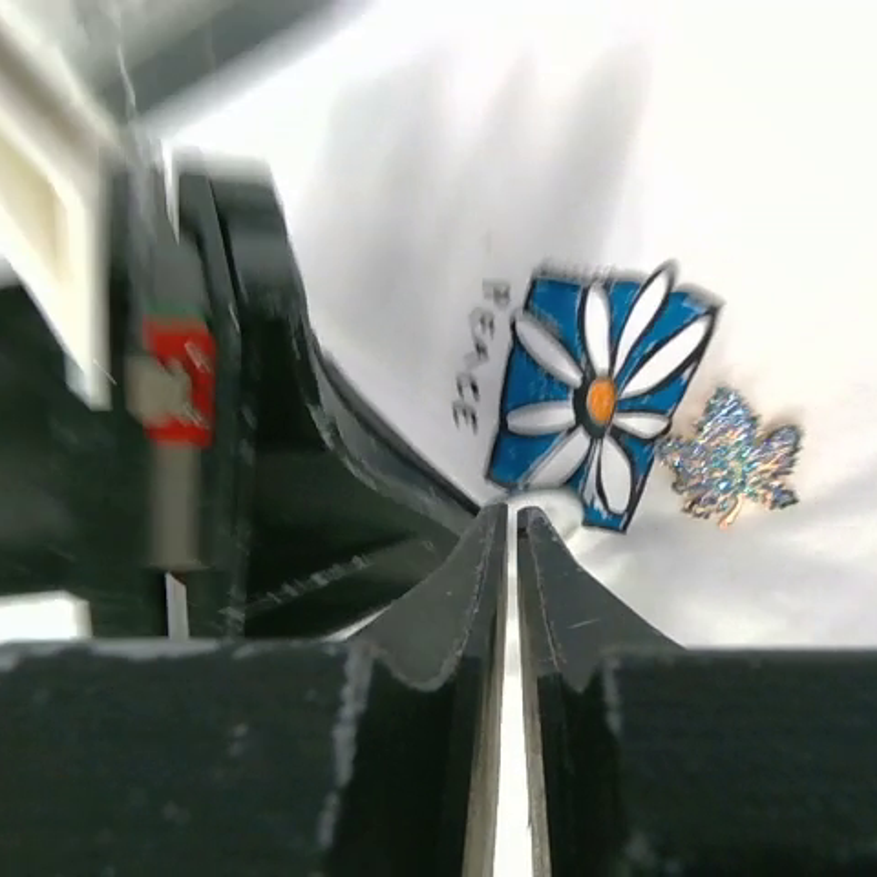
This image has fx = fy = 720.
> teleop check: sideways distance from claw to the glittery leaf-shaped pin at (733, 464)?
Estimate: 67 millimeters right.
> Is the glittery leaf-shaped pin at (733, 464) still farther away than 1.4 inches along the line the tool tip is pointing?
Yes.
